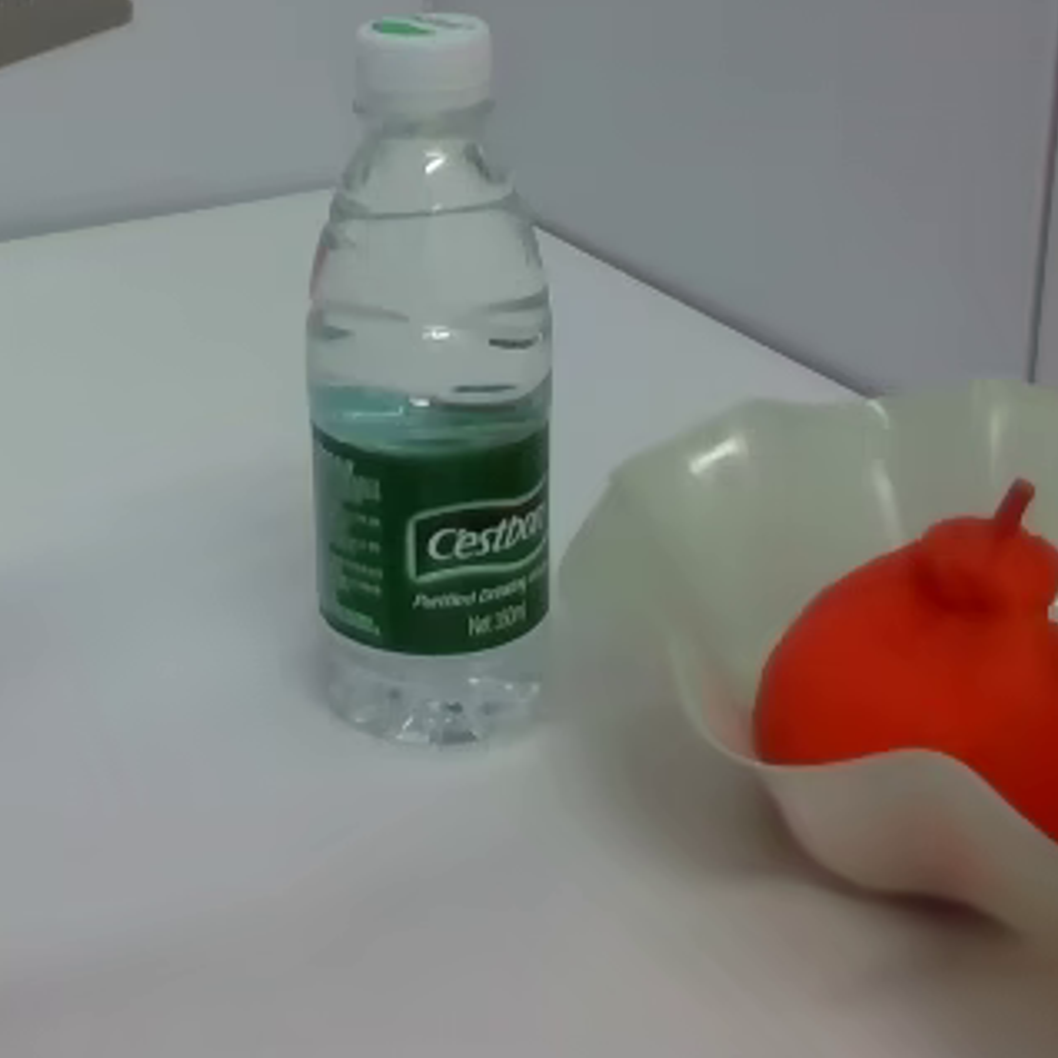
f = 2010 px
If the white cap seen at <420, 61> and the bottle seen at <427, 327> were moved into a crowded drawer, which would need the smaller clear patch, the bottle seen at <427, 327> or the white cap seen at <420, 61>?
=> the white cap
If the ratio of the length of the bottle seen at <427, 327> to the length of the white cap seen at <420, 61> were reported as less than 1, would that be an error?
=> yes
